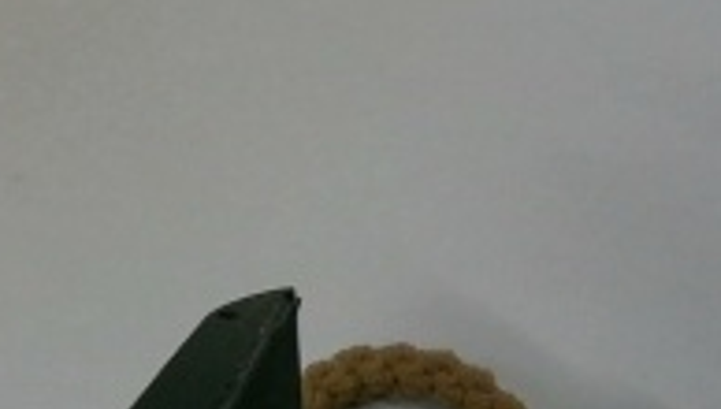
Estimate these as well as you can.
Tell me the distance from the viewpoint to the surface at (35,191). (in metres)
0.186 metres

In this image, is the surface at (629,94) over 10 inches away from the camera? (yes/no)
No

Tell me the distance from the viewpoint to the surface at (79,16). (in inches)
8.6 inches

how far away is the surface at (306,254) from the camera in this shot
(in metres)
0.160 metres

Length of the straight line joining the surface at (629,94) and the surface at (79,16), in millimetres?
138 millimetres

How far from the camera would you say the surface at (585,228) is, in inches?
5.8 inches

